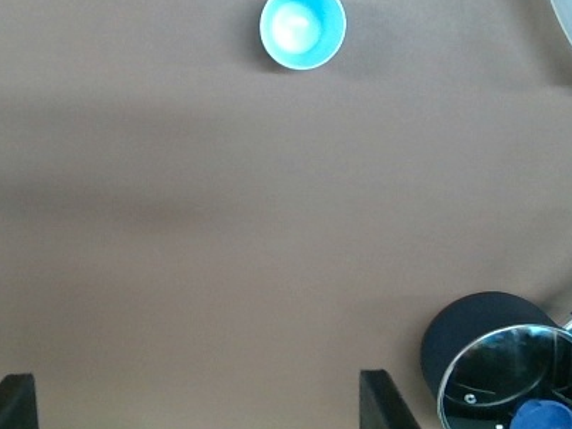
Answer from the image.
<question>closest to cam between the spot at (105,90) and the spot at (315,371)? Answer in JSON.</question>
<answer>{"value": "spot at (105,90)"}</answer>
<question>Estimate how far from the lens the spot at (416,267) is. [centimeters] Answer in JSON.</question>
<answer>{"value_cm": 65.0}</answer>
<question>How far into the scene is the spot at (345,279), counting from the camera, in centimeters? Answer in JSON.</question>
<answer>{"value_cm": 64.9}</answer>
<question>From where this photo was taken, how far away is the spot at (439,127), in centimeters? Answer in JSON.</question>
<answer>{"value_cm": 60.2}</answer>
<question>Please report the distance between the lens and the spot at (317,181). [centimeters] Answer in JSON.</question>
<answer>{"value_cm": 61.2}</answer>
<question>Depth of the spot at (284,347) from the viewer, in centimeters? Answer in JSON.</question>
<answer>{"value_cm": 67.2}</answer>
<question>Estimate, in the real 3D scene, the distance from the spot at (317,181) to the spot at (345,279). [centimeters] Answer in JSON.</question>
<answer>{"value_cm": 12.2}</answer>
